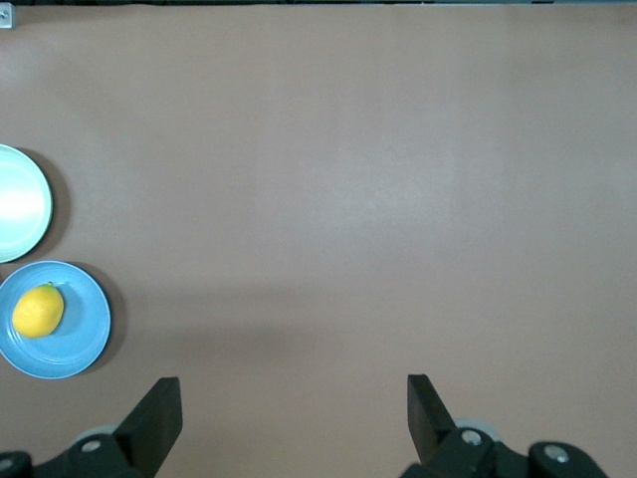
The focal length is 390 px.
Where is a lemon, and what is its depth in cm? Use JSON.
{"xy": [38, 310], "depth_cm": 60.3}
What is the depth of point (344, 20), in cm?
63.6
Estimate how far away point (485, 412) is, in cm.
65.9
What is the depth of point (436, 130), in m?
0.64
